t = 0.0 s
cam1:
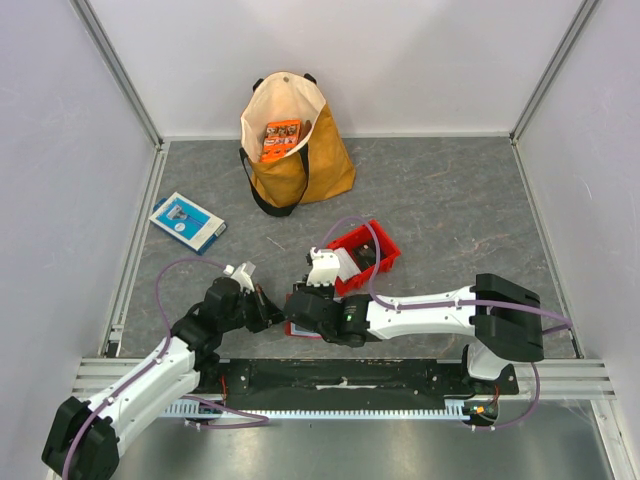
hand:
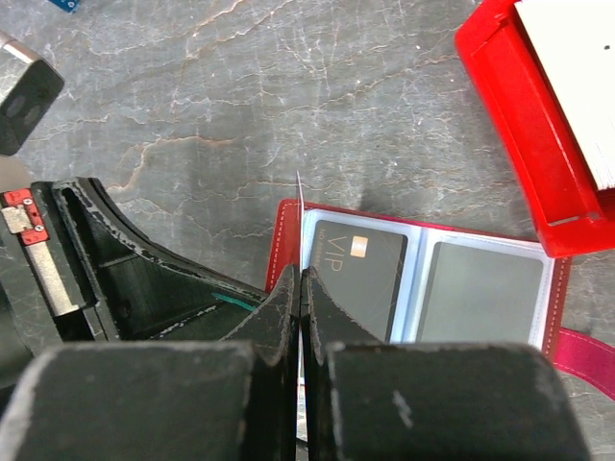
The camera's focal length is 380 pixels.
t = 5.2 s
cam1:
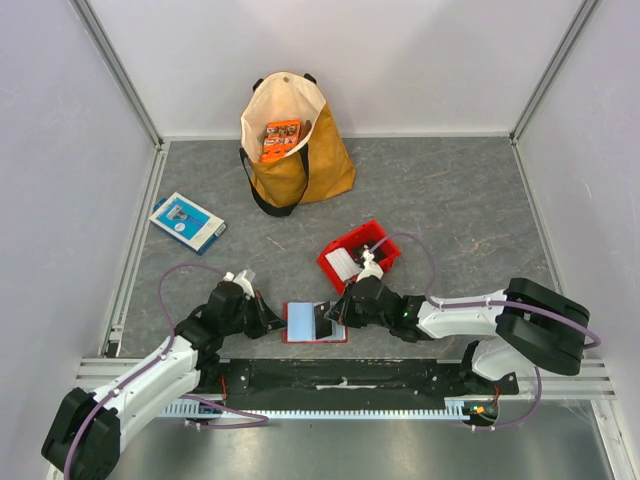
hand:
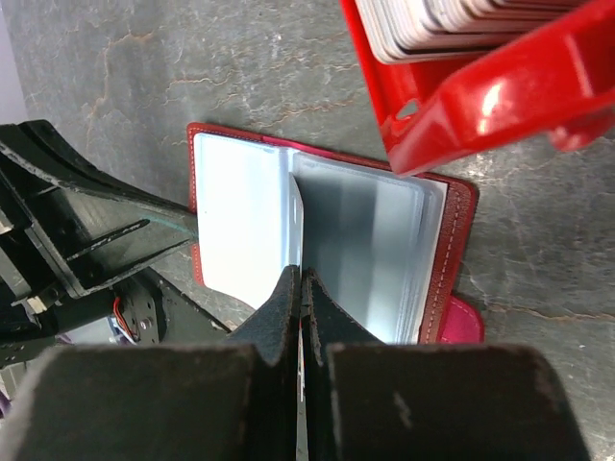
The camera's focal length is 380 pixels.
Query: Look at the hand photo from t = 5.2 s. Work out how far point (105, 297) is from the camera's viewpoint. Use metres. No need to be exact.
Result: 0.36
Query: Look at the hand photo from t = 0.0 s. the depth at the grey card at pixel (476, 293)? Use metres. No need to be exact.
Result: 0.20
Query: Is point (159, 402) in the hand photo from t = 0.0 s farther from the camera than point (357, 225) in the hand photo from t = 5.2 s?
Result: No.
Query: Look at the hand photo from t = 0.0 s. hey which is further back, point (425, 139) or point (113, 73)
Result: point (113, 73)
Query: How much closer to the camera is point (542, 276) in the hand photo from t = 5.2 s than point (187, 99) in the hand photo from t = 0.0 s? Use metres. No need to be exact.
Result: 0.16
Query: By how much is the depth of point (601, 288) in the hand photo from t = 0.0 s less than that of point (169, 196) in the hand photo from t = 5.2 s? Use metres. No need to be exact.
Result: 0.08
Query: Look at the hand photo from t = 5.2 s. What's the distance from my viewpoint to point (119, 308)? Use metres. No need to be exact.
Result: 0.37
